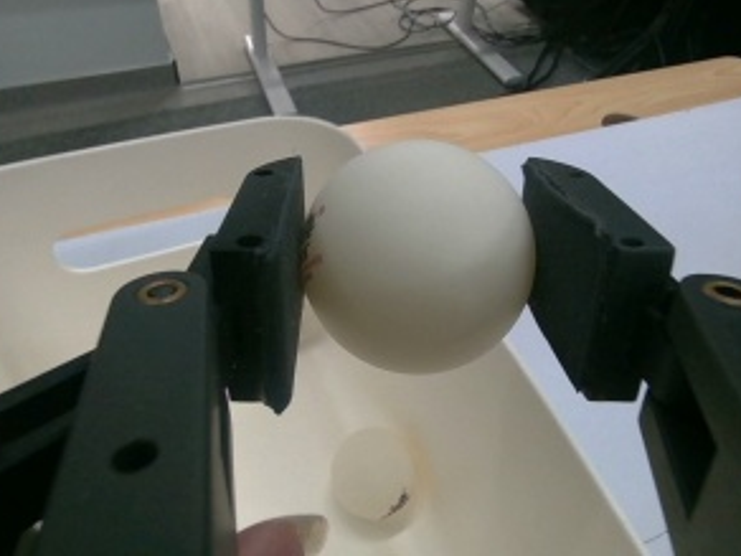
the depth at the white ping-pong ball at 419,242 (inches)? 3.9 in.
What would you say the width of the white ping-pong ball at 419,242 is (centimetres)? Around 4.3 cm across.
